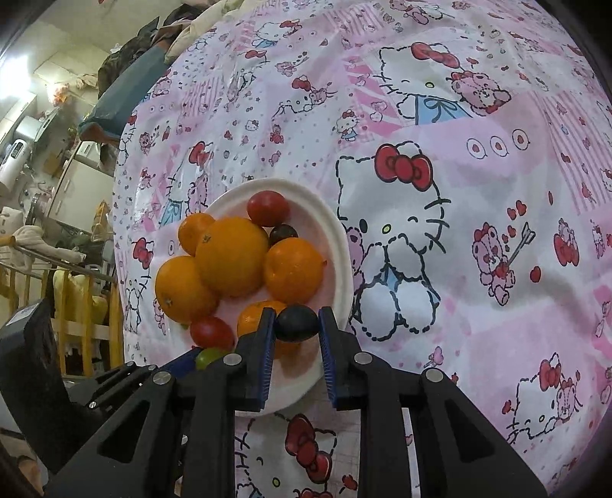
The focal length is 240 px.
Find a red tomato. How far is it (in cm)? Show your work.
Position in the image: (266, 208)
Endpoints: (246, 208), (289, 208)
Apparent span = 289 - 246 = 43 px
Physical span ≈ 3.4 cm
Depth = focal length * physical span / apparent span = 240 * 3.4 / 43 = 19.0 cm
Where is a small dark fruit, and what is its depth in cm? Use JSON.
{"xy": [296, 324], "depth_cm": 11.1}
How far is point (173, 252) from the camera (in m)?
0.258
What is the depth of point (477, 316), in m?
0.108
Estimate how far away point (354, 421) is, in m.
0.119
